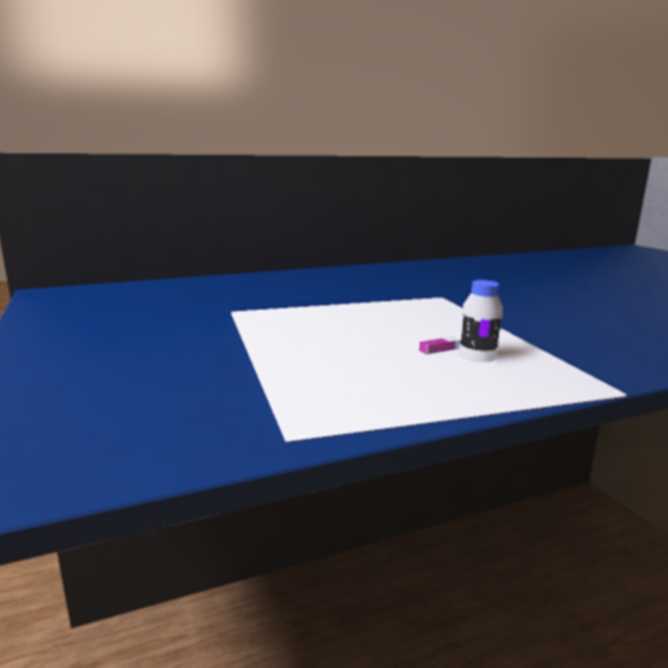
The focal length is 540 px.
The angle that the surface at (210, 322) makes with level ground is 0 degrees.
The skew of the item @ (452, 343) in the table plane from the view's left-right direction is 26 degrees.
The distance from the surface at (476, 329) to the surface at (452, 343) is 5.2 centimetres.
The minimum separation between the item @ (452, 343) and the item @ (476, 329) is 0.6 centimetres.
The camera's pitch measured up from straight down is 71 degrees.
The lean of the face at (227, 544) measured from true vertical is 0 degrees.
